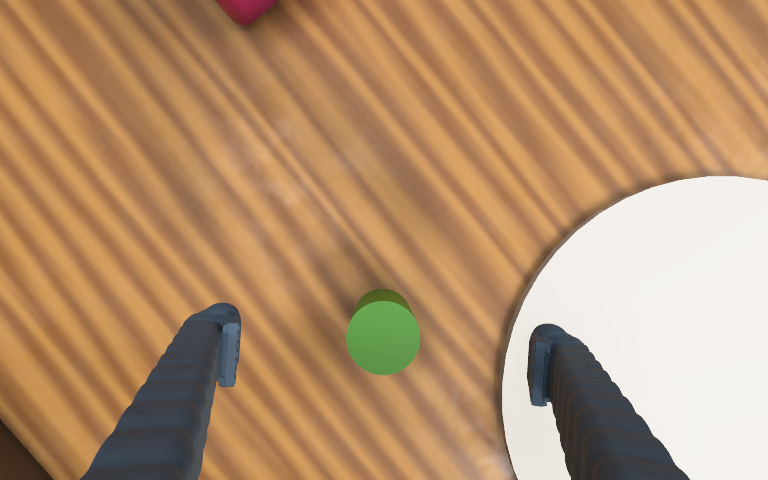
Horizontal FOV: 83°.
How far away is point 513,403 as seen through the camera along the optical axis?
16.82 inches

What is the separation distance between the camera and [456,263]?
44.0cm

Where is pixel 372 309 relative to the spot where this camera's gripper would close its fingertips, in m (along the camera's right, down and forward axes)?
(-0.010, -0.017, 0.055)

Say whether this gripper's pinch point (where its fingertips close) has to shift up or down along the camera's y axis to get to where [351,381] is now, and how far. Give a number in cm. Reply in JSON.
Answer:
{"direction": "down", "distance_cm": 7.1}

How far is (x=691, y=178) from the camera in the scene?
0.44 meters

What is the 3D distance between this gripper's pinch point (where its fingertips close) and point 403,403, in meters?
0.17

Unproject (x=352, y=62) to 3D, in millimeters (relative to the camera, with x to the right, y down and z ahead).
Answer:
(-32, -181, 439)

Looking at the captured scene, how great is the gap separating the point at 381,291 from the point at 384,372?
3.43 inches

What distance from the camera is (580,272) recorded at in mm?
428

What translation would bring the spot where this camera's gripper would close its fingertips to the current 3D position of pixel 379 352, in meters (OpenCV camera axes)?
(-0.004, 0.018, 0.055)

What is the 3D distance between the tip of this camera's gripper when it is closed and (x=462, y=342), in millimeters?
169

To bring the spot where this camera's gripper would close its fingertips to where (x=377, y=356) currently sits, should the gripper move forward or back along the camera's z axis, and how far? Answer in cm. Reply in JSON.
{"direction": "forward", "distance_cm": 5.5}

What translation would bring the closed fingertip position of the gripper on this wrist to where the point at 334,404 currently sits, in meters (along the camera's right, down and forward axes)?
(-0.051, 0.094, 0.144)

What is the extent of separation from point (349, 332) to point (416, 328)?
5.4cm

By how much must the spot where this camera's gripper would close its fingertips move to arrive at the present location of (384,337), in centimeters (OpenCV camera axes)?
(0.0, 0.6, 5.5)

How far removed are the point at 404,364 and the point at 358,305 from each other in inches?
2.75

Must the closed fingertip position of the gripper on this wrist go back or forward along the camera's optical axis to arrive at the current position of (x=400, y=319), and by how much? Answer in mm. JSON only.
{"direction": "forward", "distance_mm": 55}

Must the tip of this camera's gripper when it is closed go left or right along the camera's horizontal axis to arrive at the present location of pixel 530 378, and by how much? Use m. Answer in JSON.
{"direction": "right", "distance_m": 0.093}

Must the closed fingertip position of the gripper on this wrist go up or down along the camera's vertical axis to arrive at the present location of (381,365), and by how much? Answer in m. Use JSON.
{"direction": "down", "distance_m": 0.028}

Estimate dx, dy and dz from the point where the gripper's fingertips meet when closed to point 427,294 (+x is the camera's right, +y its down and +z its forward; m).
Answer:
(0.044, -0.018, 0.146)
